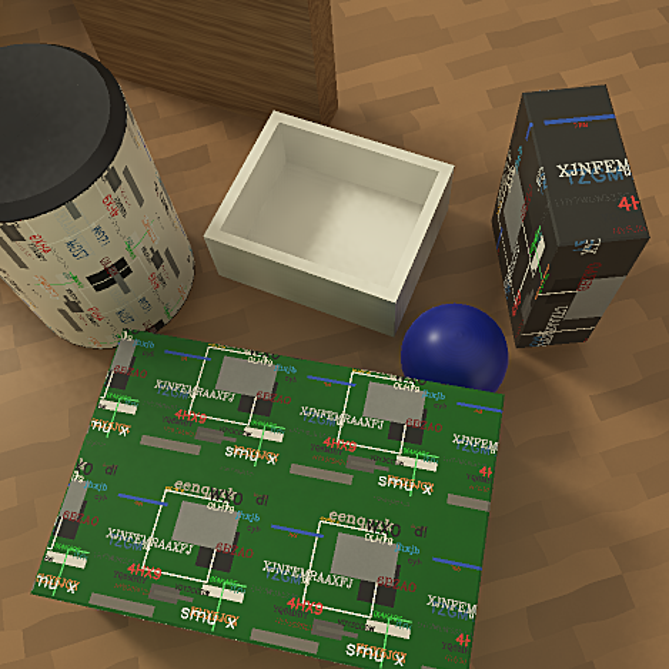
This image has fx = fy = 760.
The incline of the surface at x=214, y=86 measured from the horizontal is 90 degrees.
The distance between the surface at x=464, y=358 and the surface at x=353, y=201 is 4.3 inches.
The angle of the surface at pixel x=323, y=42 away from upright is 0 degrees.
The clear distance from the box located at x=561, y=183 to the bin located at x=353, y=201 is 0.8 inches.
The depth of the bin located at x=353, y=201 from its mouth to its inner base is 1.1 inches.
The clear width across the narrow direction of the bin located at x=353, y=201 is 2.4 inches.
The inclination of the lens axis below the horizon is 66 degrees.
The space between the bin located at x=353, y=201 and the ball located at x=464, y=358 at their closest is 0.3 inches.
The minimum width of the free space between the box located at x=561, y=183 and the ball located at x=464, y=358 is 0.4 inches.
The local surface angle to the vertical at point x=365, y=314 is 0 degrees.
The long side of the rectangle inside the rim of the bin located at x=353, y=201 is 3.0 inches.
